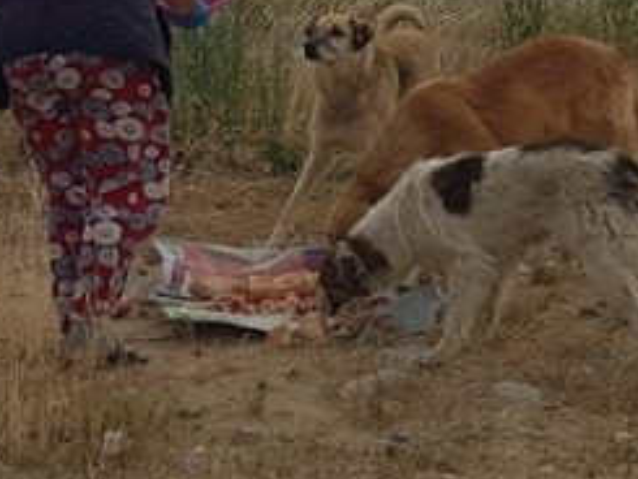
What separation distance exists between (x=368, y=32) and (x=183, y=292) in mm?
1408

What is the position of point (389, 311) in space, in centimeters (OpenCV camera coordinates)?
(24, 24, 749)

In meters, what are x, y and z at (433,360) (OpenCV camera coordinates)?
(0.37, 0.39, 7.02)

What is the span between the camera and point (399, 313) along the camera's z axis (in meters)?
7.51

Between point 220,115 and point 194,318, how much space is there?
2775mm

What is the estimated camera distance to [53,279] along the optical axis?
23.9 feet

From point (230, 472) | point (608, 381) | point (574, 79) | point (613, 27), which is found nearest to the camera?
point (230, 472)

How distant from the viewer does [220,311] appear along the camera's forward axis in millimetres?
7516

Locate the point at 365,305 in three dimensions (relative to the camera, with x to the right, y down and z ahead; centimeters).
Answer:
(16, 23, 743)

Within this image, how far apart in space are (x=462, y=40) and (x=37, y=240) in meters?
3.19

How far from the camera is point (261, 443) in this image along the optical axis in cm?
613

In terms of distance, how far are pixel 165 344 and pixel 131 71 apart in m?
1.07

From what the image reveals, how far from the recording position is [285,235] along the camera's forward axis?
8560 mm

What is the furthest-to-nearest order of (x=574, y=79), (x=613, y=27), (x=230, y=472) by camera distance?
(x=613, y=27) > (x=574, y=79) > (x=230, y=472)

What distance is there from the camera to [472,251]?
22.9ft

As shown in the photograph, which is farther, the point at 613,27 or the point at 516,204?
the point at 613,27

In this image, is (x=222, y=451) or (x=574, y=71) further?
(x=574, y=71)

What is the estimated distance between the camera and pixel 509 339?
23.9ft

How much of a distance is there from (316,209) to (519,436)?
10.3 ft

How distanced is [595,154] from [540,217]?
0.28m

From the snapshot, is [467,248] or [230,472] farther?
[467,248]

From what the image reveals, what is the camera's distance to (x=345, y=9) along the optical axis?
11.7 metres

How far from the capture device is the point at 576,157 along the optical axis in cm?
679
